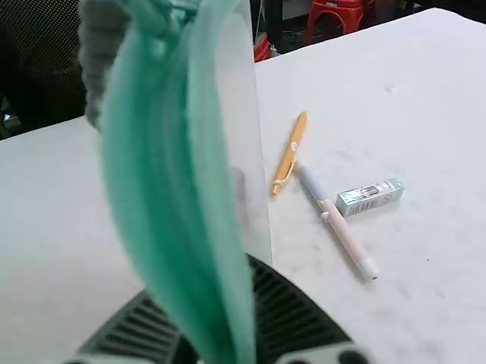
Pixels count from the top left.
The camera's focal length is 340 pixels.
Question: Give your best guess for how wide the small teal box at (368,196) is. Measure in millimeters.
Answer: Just about 20 mm.

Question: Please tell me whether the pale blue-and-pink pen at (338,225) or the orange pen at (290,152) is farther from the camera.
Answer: That's the orange pen.

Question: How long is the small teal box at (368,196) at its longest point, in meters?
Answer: Around 0.061 m, longest side.

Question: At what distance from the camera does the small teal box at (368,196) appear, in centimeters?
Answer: 30.4 cm from the camera.

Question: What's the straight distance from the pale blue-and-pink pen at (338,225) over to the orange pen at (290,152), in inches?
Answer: About 4.1 in, straight-line.

